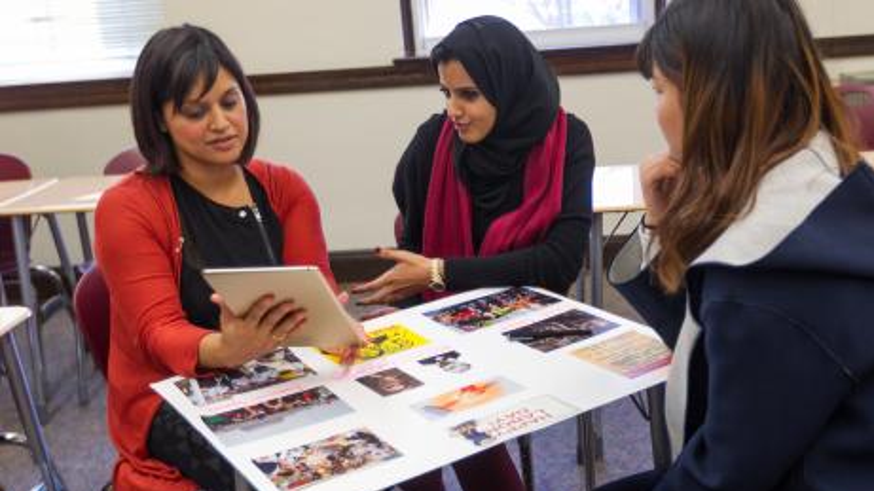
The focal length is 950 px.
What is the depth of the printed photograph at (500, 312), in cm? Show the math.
Edge pixels: (424, 314), (560, 299)
Actual size: about 24.9 cm
Size in the image = sqrt((560 - 424)^2 + (314 - 299)^2) = 137 px
Depth = focal length * actual size / size in the image = 950 * 24.9 / 137 = 172.7 cm
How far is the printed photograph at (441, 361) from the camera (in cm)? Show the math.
Edge pixels: (418, 362), (469, 362)
Actual size: about 8.0 cm
Size in the image = 469 - 418 = 51 px
Depth = focal length * actual size / size in the image = 950 * 8.0 / 51 = 149.0 cm
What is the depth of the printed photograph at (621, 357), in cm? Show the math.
Edge pixels: (572, 352), (670, 359)
Actual size: about 15.2 cm
Size in the image = sqrt((670 - 572)^2 + (359 - 352)^2) = 98 px
Depth = focal length * actual size / size in the image = 950 * 15.2 / 98 = 147.3 cm
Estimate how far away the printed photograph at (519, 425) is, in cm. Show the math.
Edge pixels: (463, 439), (566, 403)
Actual size: about 14.4 cm
Size in the image = sqrt((566 - 463)^2 + (439 - 403)^2) = 109 px
Depth = focal length * actual size / size in the image = 950 * 14.4 / 109 = 125.5 cm
